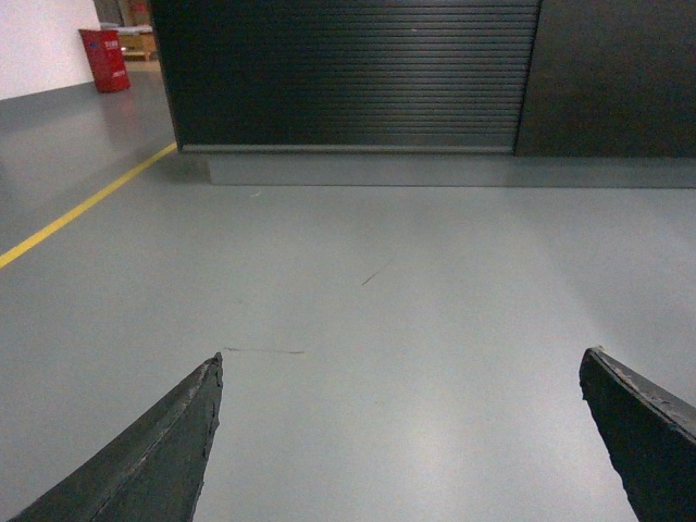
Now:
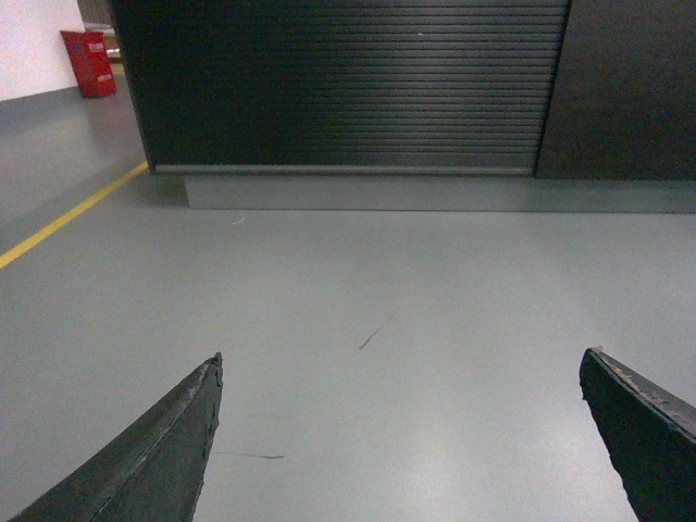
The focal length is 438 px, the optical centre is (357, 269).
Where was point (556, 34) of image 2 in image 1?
[529, 29]
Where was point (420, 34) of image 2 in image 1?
[413, 30]
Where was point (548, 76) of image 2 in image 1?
[524, 66]
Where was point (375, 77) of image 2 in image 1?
[375, 67]
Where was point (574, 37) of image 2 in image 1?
[545, 32]
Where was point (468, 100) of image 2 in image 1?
[455, 87]
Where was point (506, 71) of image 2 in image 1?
[487, 61]
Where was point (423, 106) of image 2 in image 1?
[416, 92]
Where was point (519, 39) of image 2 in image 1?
[498, 34]
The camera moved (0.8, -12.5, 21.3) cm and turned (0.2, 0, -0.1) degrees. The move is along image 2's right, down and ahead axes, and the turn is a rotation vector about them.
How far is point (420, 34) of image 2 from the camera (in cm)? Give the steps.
Match in image 1: (413, 30)
Lens distortion: small
Without the rotation = (413, 30) rotated by (-0.2, 0, 0.1) degrees = (413, 32)
Parallax in x = 413 - 420 = -7 px, too small to triangulate
Depth ≈ 129.3 cm
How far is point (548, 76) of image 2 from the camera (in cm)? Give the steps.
Match in image 1: (524, 66)
Lens distortion: small
Without the rotation = (524, 66) rotated by (-0.2, 0, 0.1) degrees = (524, 68)
Parallax in x = 524 - 548 = -24 px
Pixels from centre = 524 - 357 = 167 px
Depth = (focal length · move right - pixels from centre · move ahead) / parallax = (438 · 0.8 - 167 · 21.3) / (-24) = (350.4 - 3557.1) / (-24) = -3206.7 / (-24) = 133.6 cm
